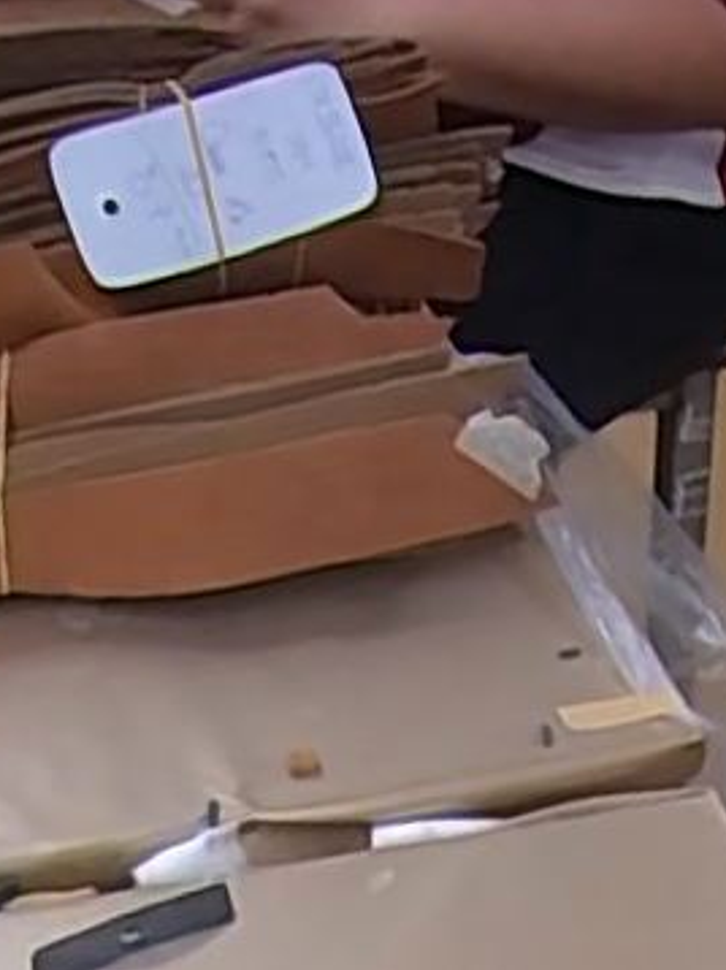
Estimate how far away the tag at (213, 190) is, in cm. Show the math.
Opposite edges: (67, 228), (365, 133)
Actual span: about 10.4 cm
Span in the image = sqrt((365 - 67)^2 + (228 - 133)^2) = 313 px
Focal length: about 1640 px
Distance = focal length * actual span / span in the image = 1640 * 10.4 / 313 = 54.5 cm
